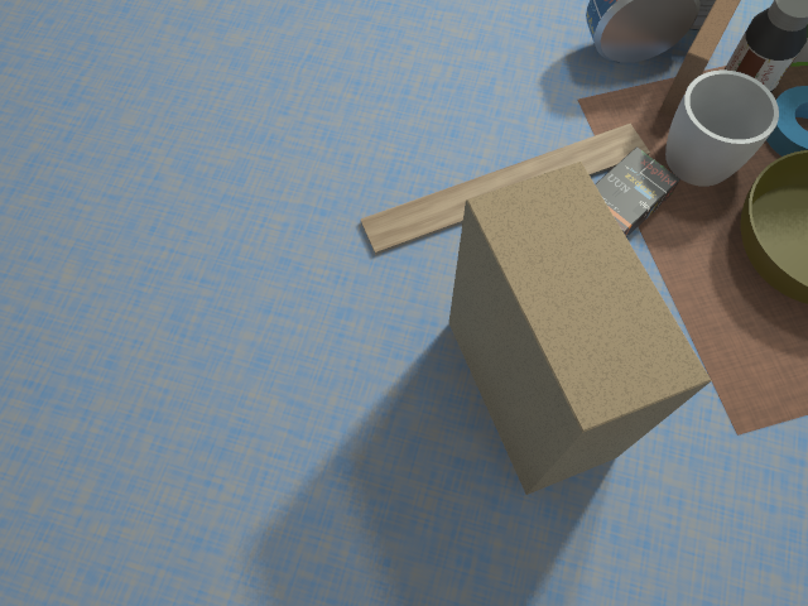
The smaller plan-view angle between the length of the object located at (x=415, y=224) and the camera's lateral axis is 23 deg.
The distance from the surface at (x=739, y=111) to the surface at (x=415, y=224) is 27 cm.
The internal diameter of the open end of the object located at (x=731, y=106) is 6 cm.
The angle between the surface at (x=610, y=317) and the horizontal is 0 deg.
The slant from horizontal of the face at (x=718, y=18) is 0 deg.
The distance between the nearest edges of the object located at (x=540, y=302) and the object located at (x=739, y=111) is 15 cm.
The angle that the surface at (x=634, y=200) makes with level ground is 0 deg.
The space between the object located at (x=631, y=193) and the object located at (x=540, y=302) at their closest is 7 cm.
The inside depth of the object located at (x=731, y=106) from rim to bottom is 6 cm.
